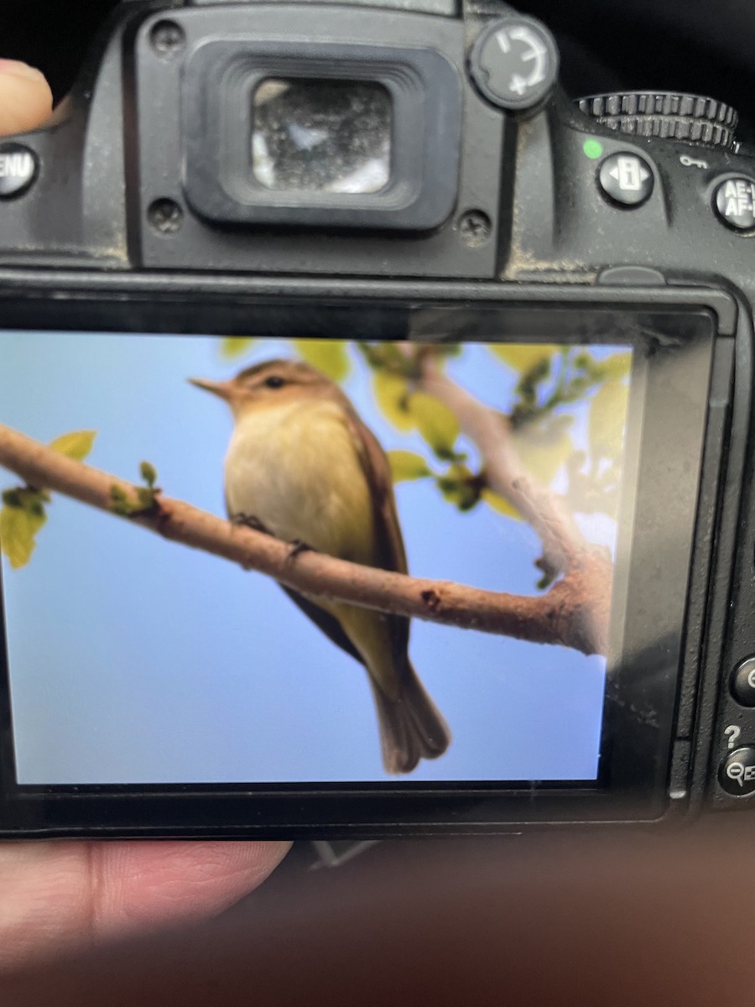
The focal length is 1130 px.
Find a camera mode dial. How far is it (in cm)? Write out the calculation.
Pixel: (665, 117)
Opposite edges: (577, 102), (734, 125)
Span in pixels = √((734 - 577)² + (125 - 102)²) = 159 px
Real span ≈ 1.8 cm
Distance from the camera = focal length × real span / span in pixels = 1130 × 1.8 / 159 = 12.8 cm
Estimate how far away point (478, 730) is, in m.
0.13
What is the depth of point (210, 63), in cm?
11.6
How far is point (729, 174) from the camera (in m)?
0.13
